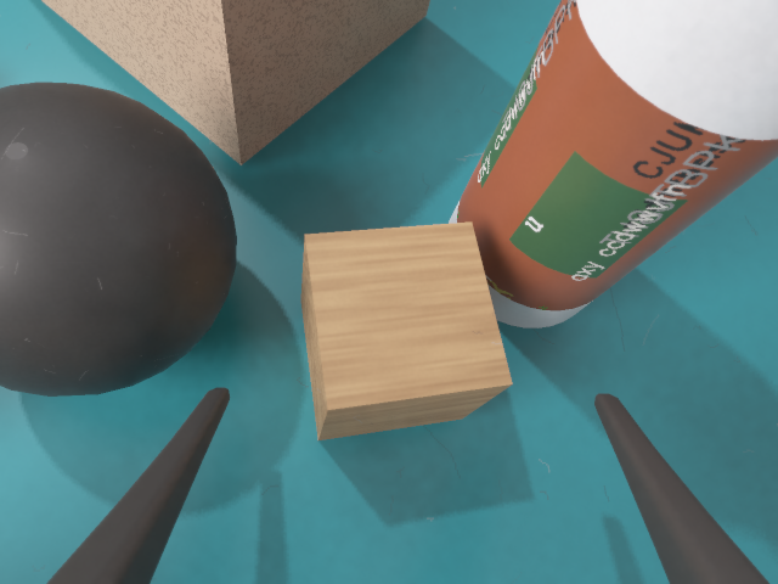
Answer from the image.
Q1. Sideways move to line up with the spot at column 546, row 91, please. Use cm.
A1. 2.5 centimetres to the right

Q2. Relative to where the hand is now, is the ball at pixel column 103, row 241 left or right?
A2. left

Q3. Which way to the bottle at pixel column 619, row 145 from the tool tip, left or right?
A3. right

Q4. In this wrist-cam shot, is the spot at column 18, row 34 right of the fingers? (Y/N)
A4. N

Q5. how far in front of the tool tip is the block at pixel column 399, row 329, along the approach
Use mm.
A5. approx. 6 millimetres

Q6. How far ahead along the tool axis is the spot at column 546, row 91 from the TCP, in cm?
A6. approx. 1.3 centimetres

